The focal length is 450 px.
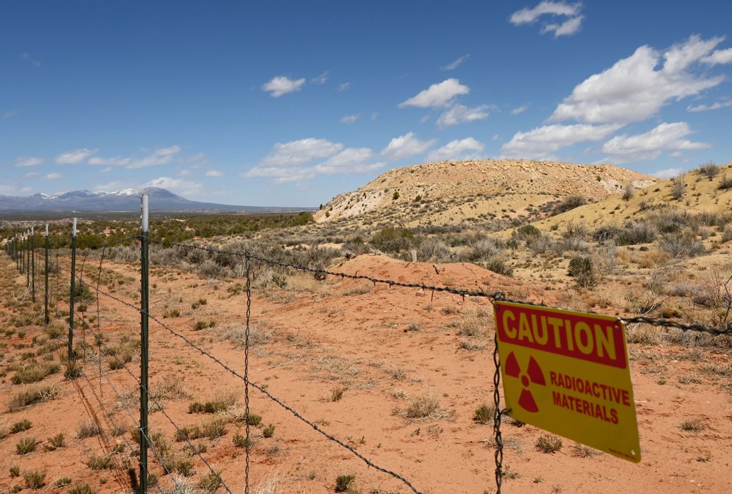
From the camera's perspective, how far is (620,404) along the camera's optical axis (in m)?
1.83

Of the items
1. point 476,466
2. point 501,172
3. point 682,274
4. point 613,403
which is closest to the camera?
point 613,403

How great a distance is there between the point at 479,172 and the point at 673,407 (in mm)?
73394

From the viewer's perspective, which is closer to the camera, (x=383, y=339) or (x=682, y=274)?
(x=383, y=339)

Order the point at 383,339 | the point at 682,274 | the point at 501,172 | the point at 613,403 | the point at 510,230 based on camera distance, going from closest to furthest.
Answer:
the point at 613,403, the point at 383,339, the point at 682,274, the point at 510,230, the point at 501,172

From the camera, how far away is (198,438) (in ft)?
21.2

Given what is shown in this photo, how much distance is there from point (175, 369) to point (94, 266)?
2278cm

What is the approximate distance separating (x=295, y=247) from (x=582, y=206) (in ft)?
84.3

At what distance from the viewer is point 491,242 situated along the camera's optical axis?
26453 millimetres

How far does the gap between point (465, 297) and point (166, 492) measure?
11832mm

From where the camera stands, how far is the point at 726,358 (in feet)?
27.8

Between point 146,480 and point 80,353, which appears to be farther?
point 80,353

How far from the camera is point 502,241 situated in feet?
95.1

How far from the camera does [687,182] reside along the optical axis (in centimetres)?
3500

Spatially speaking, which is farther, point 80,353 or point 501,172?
point 501,172

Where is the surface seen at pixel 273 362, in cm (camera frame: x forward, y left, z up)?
(1019, 211, -263)

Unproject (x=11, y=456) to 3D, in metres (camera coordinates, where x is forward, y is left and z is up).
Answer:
(6.16, 4.89, -2.89)

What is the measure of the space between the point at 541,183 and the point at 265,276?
61.7m

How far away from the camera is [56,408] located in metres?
7.76

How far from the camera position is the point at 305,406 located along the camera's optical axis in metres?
7.61

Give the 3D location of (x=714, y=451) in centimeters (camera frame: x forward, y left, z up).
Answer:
(552, -430, -252)

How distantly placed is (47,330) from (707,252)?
25014 mm

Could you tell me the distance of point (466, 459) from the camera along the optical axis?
573 centimetres
